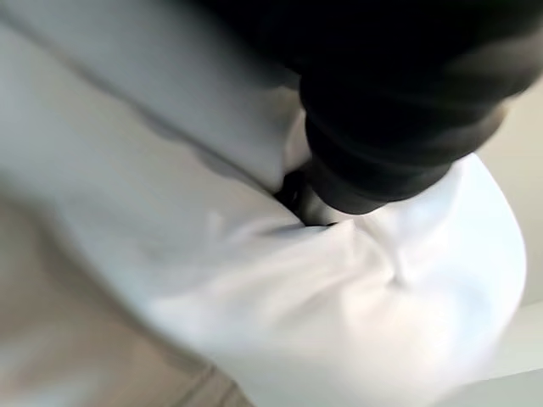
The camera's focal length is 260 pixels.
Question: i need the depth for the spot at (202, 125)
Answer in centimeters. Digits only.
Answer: 9.6

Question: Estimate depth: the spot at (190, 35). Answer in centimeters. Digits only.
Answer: 8.3

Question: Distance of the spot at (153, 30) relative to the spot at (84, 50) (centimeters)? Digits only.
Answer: 2.4

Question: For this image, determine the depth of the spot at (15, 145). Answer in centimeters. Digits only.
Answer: 9.9

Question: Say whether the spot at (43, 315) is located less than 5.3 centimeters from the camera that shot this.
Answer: no

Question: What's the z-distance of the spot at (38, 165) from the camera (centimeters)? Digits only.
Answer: 10.3

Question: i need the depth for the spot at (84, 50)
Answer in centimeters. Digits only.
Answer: 8.5

